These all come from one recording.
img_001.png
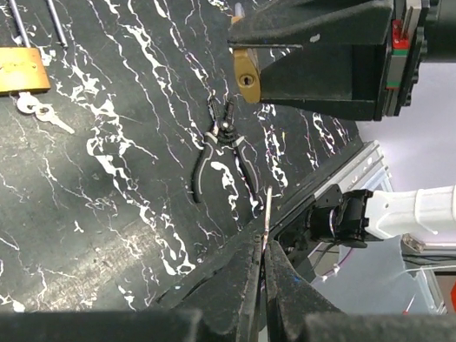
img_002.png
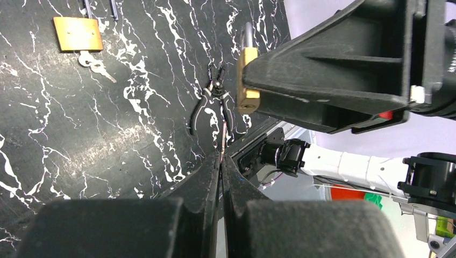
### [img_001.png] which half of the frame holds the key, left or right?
Left

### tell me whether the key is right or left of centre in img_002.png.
Left

